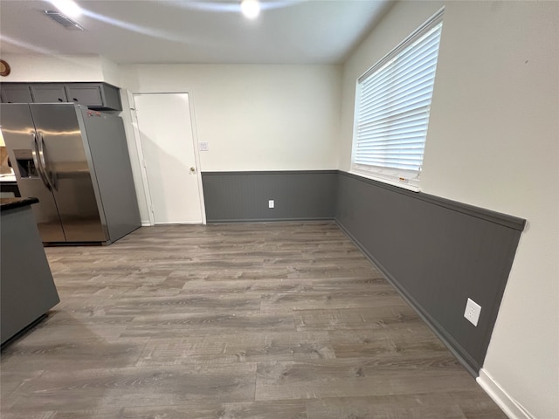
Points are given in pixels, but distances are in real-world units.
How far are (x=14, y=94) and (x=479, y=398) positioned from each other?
566 cm

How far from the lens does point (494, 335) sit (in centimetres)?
116

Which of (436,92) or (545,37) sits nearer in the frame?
(545,37)

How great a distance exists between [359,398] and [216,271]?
5.62 feet

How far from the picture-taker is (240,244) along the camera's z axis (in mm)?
3088

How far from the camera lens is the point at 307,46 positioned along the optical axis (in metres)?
2.78

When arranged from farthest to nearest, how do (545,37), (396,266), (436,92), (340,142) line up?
(340,142)
(396,266)
(436,92)
(545,37)

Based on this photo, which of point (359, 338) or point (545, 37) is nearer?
point (545, 37)

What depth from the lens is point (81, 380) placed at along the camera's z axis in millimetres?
1281

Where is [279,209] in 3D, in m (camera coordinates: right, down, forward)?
(-0.01, 0.01, 3.94)

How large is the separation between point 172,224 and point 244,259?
2021 mm

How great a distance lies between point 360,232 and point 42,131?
415cm

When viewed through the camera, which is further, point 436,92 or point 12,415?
point 436,92

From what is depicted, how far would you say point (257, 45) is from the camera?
275cm

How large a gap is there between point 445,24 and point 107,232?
165 inches

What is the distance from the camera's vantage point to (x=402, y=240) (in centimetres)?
198

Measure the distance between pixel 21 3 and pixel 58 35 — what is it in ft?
1.98

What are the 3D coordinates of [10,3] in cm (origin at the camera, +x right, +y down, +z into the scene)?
(-230, -176, 189)

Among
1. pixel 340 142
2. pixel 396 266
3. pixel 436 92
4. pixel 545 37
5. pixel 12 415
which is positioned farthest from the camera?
pixel 340 142

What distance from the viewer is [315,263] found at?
8.38ft

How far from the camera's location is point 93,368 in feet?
4.41

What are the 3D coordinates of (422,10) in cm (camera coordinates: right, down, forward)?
(105, -147, 162)

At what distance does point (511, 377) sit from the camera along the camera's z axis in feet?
3.54
